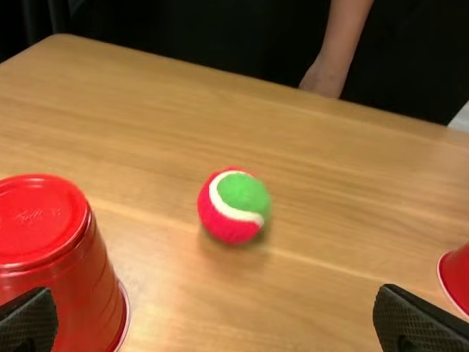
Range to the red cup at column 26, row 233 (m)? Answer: 0.157 metres.
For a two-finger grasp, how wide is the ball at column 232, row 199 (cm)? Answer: 6.2 centimetres.
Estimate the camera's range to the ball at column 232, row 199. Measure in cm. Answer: 27.6 centimetres.
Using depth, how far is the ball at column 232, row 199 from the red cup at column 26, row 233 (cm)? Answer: 15.9 centimetres.
